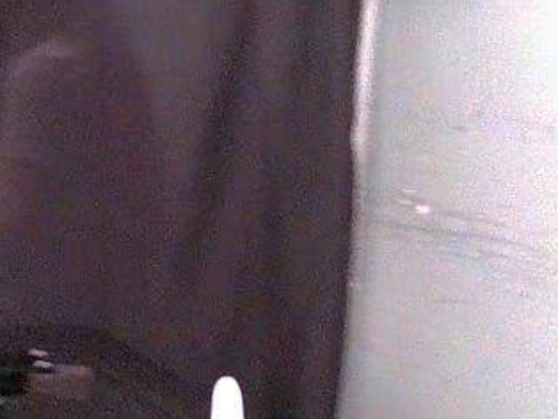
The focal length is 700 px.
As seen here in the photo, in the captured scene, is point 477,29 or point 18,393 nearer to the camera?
point 18,393

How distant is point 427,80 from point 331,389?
405mm

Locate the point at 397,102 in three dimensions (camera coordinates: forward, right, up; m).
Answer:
(0.886, 0.141, 0.131)

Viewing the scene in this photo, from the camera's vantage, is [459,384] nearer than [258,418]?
Yes

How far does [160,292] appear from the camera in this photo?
887 millimetres

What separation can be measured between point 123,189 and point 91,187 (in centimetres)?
4.0

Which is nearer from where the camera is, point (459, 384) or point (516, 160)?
point (516, 160)

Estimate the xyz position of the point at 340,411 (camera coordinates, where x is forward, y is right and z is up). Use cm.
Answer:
(96.2, 8.0, -27.2)

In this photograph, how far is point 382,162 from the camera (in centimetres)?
90.4

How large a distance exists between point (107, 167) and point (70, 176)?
0.153 feet

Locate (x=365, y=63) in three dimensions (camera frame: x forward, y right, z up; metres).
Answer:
(0.907, 0.105, 0.185)

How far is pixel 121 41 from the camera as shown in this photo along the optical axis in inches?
31.85

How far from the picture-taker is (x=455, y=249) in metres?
0.836

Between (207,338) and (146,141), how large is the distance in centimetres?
27.0

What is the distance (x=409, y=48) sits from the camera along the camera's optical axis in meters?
0.871

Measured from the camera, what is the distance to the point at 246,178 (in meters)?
0.889

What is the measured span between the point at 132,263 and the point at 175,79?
23.7 centimetres

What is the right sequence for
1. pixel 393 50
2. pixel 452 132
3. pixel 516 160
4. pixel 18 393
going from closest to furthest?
pixel 18 393 < pixel 516 160 < pixel 452 132 < pixel 393 50

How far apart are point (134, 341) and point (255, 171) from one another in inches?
10.57

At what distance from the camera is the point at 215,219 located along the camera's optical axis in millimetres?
890

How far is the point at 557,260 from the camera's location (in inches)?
29.72

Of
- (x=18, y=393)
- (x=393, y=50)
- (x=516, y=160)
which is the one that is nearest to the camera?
(x=18, y=393)

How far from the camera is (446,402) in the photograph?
848mm
